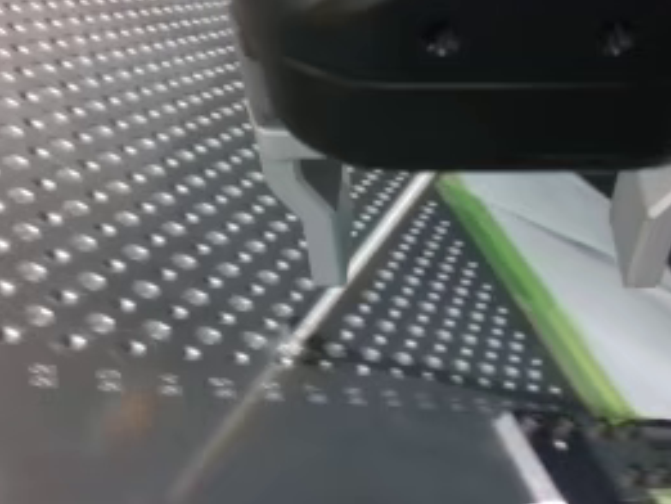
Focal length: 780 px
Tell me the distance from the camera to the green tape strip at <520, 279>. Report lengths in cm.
52.1

